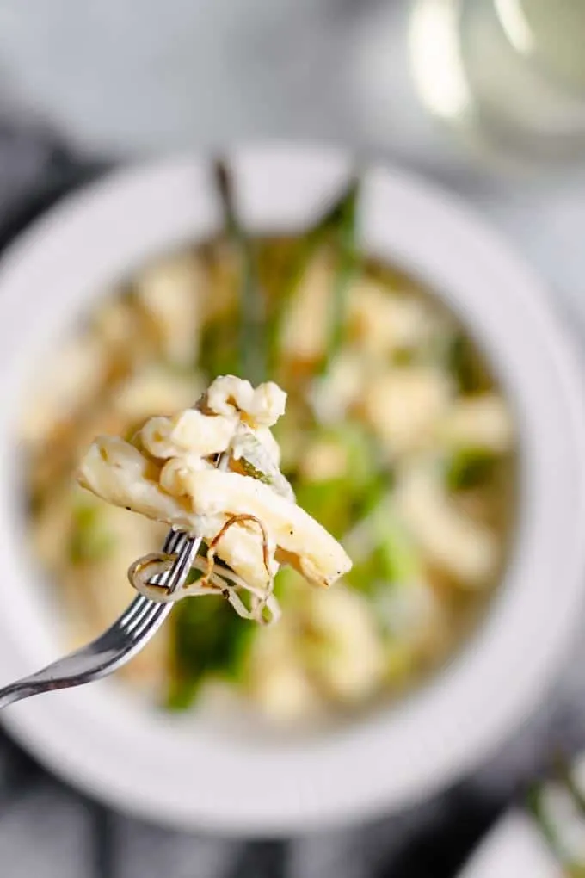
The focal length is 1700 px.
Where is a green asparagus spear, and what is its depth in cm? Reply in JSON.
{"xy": [249, 286], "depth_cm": 56.9}
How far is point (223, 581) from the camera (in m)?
0.367
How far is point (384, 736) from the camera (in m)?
0.560
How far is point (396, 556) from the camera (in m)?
0.572
